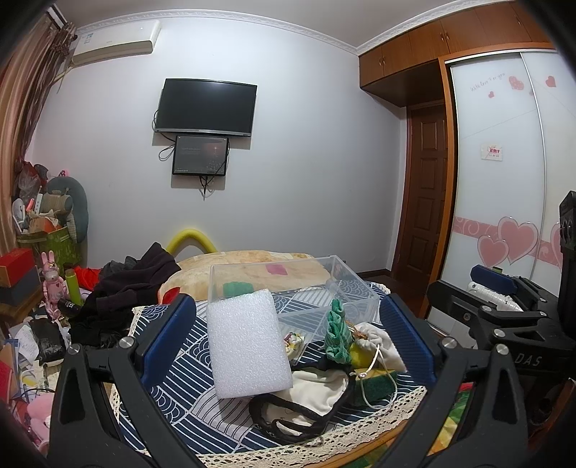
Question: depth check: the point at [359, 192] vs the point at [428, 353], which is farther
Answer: It's the point at [359, 192].

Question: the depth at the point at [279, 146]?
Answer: I'd say 1.65 meters.

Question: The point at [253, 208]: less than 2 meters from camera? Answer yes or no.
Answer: yes

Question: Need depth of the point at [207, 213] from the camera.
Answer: It's about 1.56 meters away.

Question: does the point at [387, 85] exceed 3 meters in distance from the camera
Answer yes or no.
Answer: no

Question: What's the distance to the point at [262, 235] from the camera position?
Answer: I'd estimate 1.76 meters.

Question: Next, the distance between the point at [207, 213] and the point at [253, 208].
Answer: approx 0.35 meters

